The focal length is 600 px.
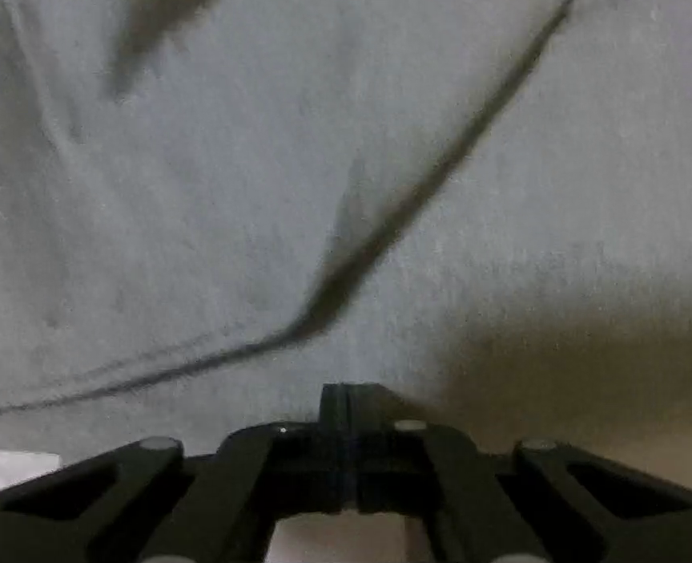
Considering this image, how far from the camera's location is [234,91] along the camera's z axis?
167 millimetres

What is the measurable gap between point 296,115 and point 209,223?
3.9 cm

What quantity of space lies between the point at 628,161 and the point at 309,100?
90mm

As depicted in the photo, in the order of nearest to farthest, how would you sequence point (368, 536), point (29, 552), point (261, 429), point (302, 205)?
point (29, 552)
point (261, 429)
point (368, 536)
point (302, 205)

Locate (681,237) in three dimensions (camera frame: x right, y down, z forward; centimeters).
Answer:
(8.7, -1.1, 13.6)

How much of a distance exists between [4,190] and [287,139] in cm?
9.1

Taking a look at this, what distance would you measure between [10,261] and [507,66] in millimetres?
155

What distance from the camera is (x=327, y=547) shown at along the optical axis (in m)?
0.129

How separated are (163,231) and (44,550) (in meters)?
0.107

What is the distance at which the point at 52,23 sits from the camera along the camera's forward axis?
17.4 cm

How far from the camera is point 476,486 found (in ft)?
0.260

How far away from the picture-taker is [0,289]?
152mm

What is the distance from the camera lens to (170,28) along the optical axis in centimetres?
18.2

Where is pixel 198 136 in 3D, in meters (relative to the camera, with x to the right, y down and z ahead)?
(-0.042, -0.041, 0.162)

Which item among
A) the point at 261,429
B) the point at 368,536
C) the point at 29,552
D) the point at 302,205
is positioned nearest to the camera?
the point at 29,552

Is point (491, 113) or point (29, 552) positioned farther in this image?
point (491, 113)

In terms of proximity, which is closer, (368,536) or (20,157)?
(368,536)

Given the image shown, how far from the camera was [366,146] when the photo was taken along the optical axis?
154 mm

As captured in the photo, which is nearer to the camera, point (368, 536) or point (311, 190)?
point (368, 536)

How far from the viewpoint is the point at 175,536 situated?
0.064 metres

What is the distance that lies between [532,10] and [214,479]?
16.1 centimetres

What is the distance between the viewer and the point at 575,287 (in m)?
0.137

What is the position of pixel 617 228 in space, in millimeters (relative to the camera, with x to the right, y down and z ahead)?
(69, -13, 140)
